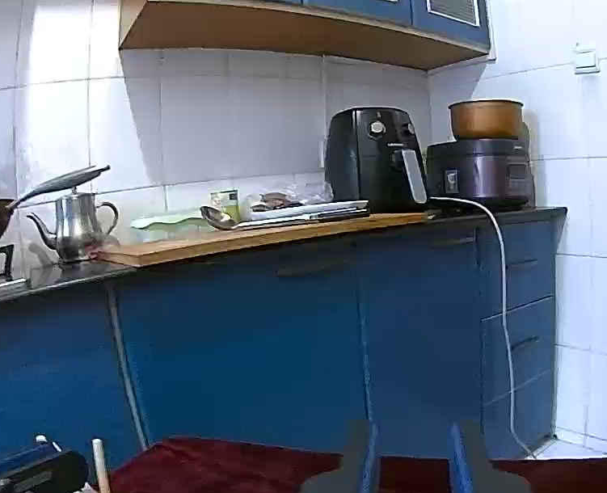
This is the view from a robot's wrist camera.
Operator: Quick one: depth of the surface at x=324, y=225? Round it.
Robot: 87 centimeters
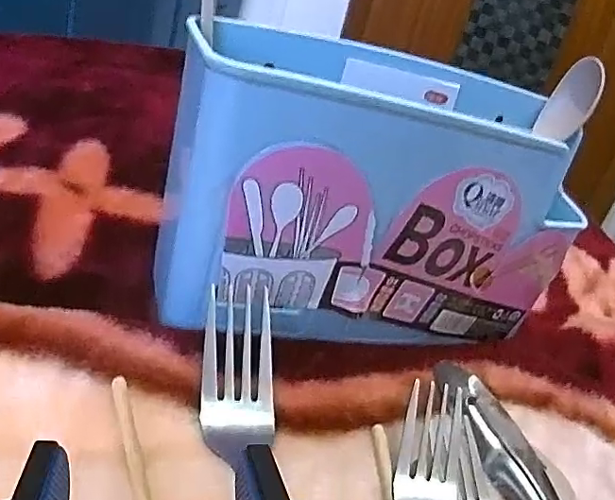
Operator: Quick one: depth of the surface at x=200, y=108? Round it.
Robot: 18 centimeters
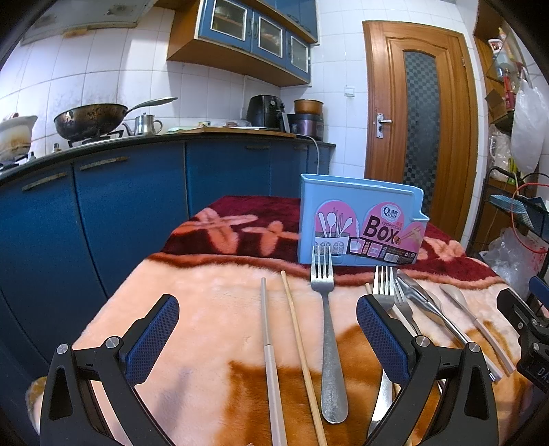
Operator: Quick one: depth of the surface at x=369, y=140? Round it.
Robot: 128 centimeters
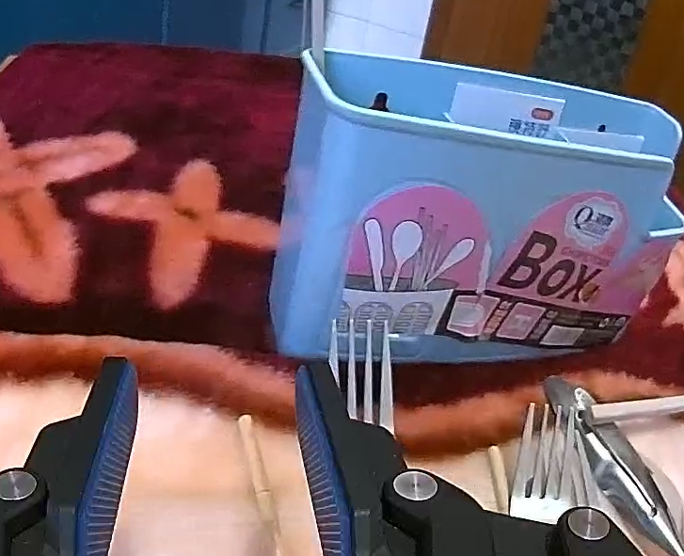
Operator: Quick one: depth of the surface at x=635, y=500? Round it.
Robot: 20 centimeters
